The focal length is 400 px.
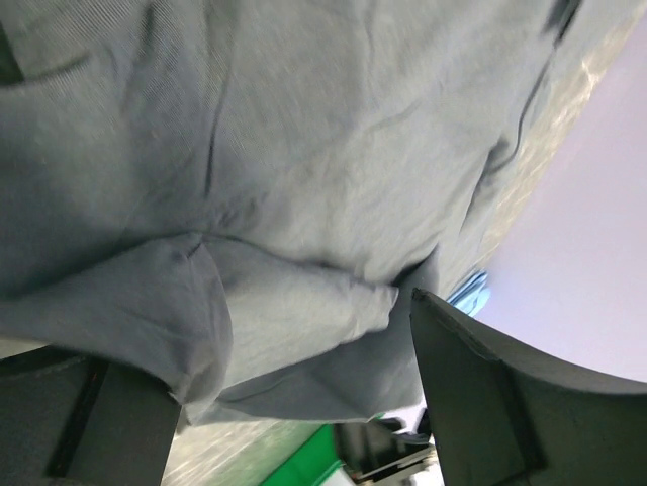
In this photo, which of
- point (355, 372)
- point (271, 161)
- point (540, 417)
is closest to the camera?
point (540, 417)

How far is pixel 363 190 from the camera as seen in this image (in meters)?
0.226

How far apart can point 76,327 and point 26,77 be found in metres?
0.060

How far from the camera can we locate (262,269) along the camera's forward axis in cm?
18.6

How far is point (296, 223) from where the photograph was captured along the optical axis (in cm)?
20.2

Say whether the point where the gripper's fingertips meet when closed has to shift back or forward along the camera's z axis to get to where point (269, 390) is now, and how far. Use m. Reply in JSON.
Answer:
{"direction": "forward", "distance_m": 0.127}

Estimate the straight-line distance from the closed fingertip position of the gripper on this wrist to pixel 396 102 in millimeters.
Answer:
93

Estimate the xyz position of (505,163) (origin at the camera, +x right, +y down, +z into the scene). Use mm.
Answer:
(162, -72, 346)

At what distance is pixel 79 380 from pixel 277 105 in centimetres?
9.8

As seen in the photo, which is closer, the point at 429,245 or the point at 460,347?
the point at 460,347

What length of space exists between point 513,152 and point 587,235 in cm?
34.9

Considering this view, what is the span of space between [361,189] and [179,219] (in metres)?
0.110

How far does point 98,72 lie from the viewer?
9.2 centimetres

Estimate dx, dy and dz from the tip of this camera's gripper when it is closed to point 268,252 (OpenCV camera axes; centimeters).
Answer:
(-2.1, -1.4, 5.0)

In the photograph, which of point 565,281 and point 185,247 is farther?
point 565,281

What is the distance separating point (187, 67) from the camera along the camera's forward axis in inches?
4.08

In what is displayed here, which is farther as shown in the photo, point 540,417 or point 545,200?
point 545,200

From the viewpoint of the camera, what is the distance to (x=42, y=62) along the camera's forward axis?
8.4cm

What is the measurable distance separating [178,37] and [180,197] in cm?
5.6

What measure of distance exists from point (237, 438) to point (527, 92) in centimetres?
41.2

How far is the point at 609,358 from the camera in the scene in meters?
0.687

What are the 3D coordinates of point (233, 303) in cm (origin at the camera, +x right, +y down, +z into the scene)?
(-3.9, 2.6, 17.5)

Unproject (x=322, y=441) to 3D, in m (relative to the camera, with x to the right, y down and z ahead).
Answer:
(0.002, 0.359, 0.721)

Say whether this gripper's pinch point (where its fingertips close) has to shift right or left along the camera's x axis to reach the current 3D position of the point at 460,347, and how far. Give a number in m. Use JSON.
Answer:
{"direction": "right", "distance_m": 0.039}

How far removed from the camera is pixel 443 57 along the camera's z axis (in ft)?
0.570

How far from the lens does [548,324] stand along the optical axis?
767 millimetres

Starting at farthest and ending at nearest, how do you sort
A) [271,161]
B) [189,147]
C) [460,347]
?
[271,161] → [189,147] → [460,347]
